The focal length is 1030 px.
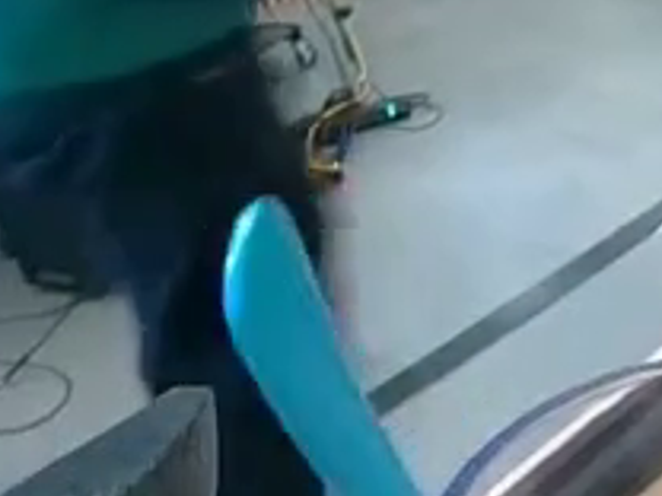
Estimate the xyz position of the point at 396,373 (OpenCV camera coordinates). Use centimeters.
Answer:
(11.7, 22.2, 182.5)

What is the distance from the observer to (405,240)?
2.223m

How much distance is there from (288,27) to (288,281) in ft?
11.242

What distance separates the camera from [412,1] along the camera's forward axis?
3.619m

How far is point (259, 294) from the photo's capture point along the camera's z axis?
11.5 centimetres

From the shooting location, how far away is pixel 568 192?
2.201 metres

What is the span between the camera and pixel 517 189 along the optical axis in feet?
7.466

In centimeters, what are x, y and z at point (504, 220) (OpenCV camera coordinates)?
(36.9, -5.8, 217.8)

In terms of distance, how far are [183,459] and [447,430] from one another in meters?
1.597

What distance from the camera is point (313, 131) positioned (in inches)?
109.01

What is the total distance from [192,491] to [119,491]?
16 millimetres

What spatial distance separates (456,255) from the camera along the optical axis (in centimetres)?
210.2

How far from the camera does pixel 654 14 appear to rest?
295.0cm

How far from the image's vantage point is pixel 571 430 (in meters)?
0.343

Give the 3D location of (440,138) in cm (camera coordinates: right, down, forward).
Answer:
(28.0, -27.8, 260.6)

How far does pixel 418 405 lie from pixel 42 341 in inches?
36.70

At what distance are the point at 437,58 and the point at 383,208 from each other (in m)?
0.874
